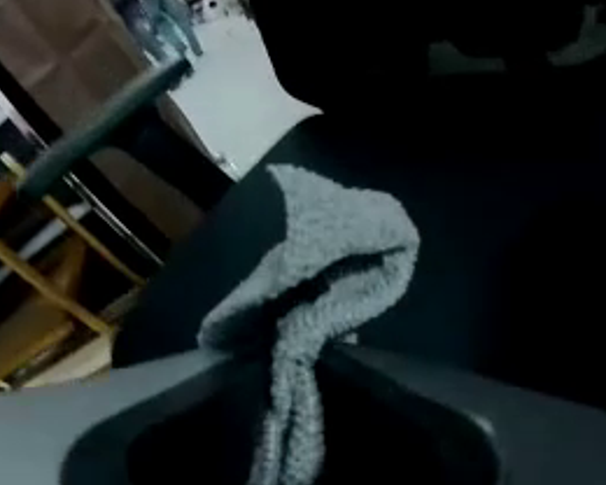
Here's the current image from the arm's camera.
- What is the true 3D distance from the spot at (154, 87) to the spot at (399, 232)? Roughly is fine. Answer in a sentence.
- As the crow flies, the spot at (154, 87) to the spot at (399, 232) is 36 cm.
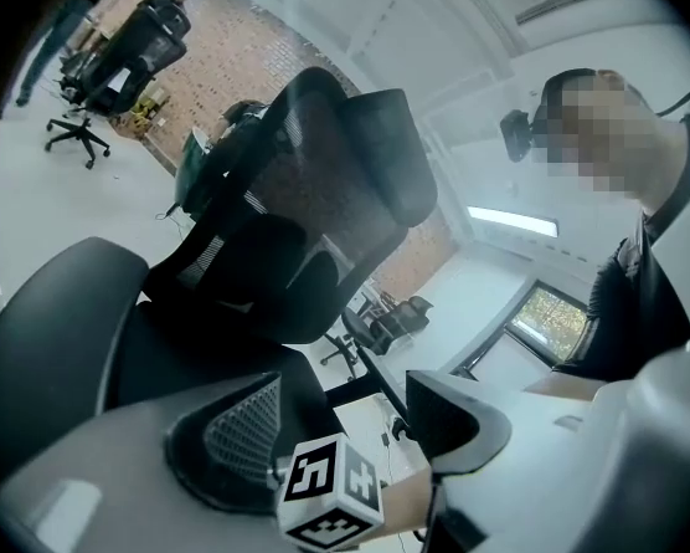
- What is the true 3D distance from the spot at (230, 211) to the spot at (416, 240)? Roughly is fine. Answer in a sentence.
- As the crow flies, the spot at (230, 211) to the spot at (416, 240) is 299 cm.
